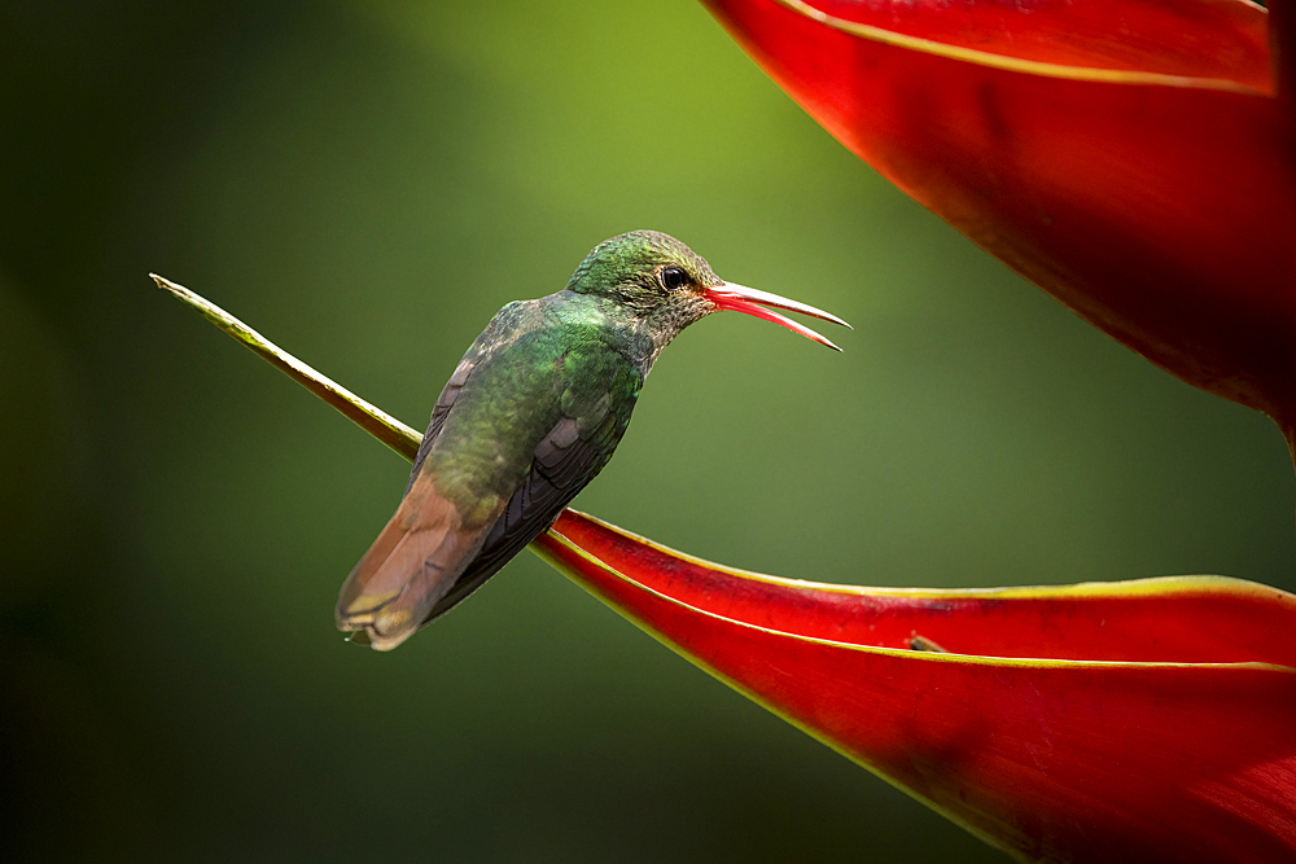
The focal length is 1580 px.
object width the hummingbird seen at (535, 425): 24 mm.
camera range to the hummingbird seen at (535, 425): 223 mm.
